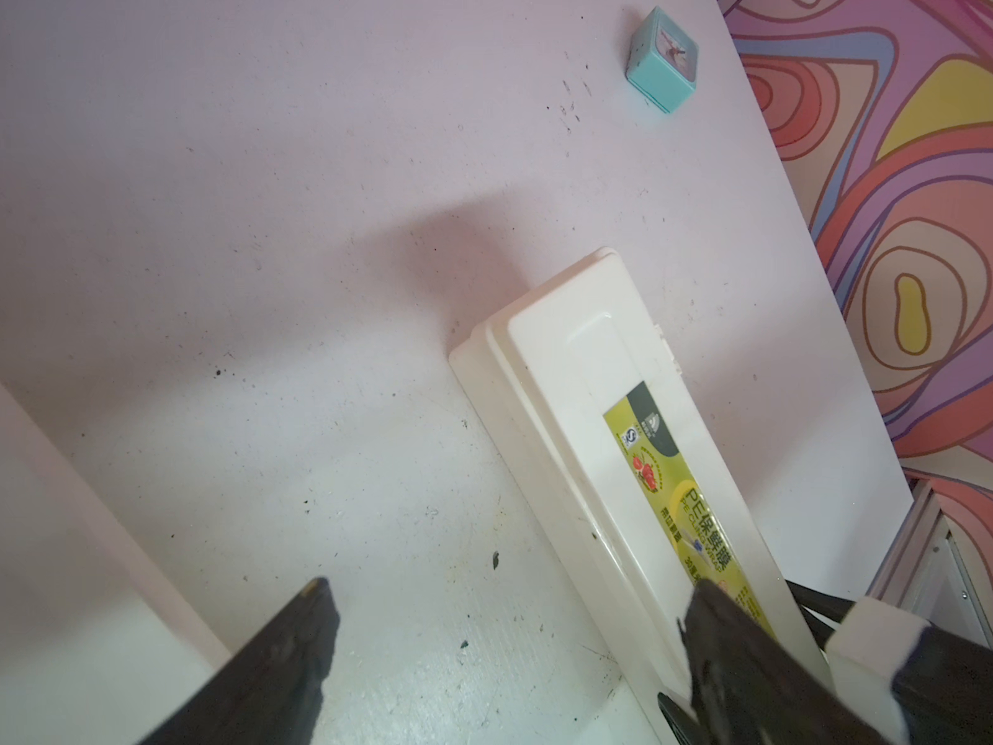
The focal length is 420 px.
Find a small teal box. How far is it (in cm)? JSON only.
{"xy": [661, 66], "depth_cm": 36.9}
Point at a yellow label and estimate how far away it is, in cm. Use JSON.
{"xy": [658, 464], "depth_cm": 20.8}
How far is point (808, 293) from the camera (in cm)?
47.6
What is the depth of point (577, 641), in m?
0.267
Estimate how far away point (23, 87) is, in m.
0.184
